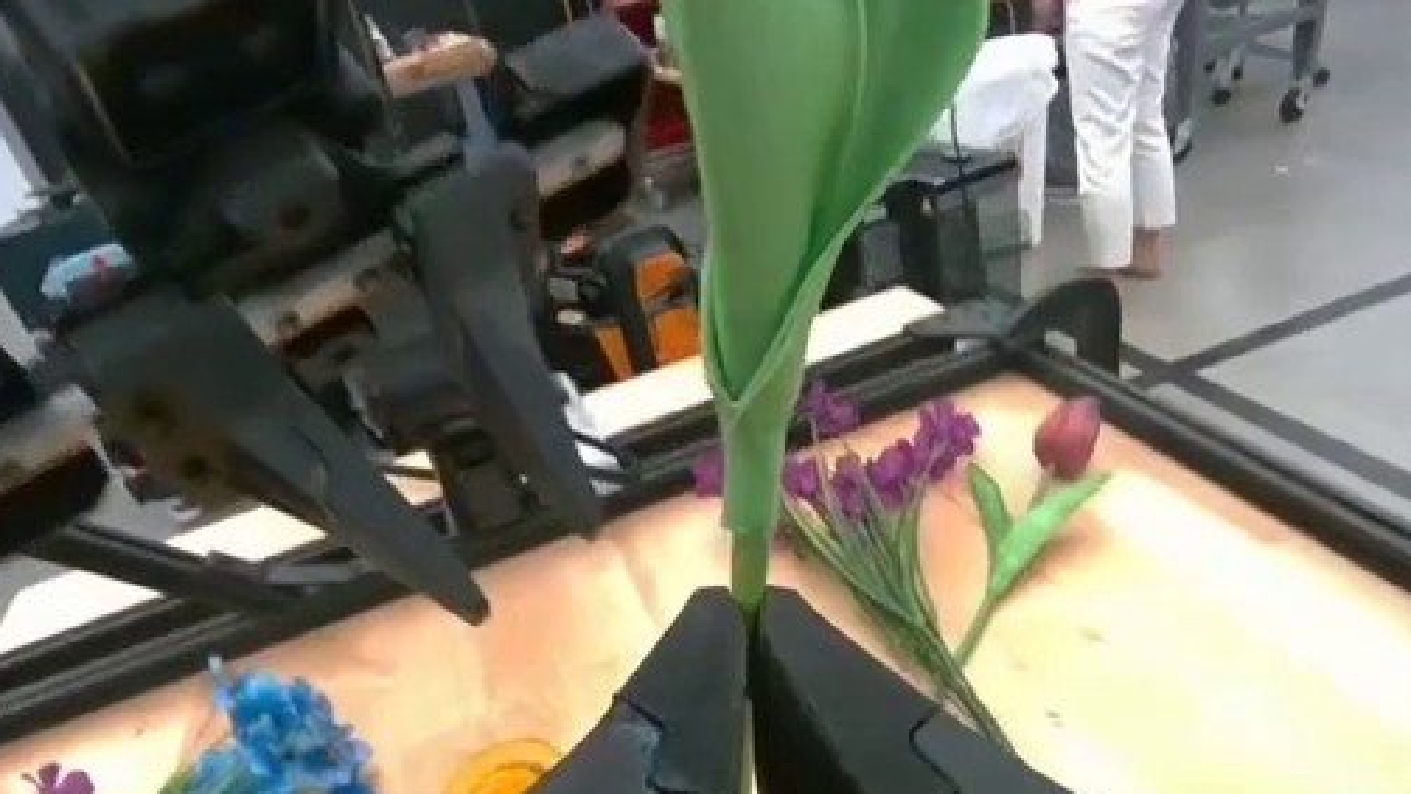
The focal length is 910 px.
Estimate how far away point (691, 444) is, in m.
0.615
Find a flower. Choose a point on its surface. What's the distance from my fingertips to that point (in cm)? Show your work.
Where the fingertips would meet: pixel (755, 620), depth ~ 10.9 cm
Flower: pixel (1064, 444), depth ~ 49.5 cm
Ahead = object depth - fingertip depth = 49.5 - 10.9 = 38.6 cm
Right of the fingertips ~ 20.6 cm
Down from the fingertips ~ -3.0 cm
Distance = sqrt(ahead**2 + right**2 + down**2) = sqrt(38.6**2 + 20.6**2 + (-3.0)**2) = 43.9 cm
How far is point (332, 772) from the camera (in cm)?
42.1
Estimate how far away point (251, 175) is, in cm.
17.8
